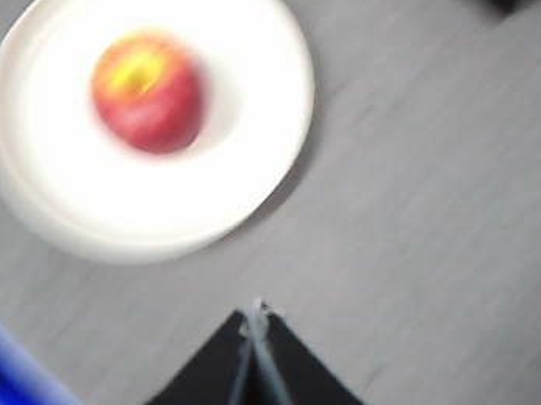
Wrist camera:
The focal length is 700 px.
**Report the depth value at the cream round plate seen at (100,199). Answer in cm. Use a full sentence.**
From the viewpoint of this photo, the cream round plate seen at (100,199) is 44.3cm away.

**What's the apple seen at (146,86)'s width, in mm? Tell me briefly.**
Width-wise, the apple seen at (146,86) comes in at 64mm.

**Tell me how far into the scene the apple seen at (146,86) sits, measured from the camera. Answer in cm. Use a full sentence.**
From where the picture was taken, the apple seen at (146,86) is about 40.1cm away.

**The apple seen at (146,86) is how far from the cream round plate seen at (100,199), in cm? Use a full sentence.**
The cream round plate seen at (100,199) and the apple seen at (146,86) sit about 8.5cm from each other.

